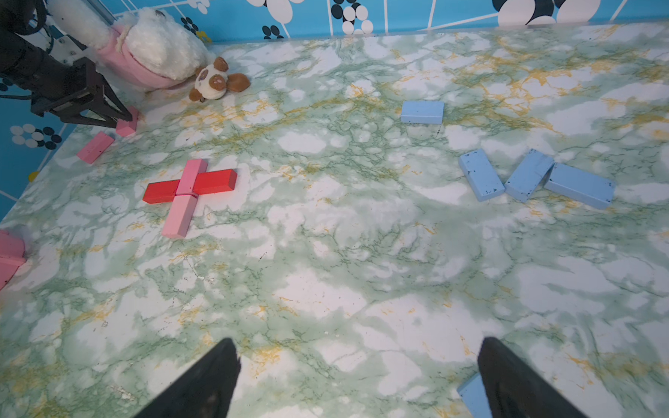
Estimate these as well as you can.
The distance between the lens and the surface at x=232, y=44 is 59 centimetres.
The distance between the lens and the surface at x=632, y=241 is 24 centimetres.
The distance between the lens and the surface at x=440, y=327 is 26 centimetres.
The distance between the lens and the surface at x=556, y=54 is 37 centimetres.
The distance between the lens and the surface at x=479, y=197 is 29 centimetres.
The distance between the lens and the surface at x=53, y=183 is 50 centimetres.
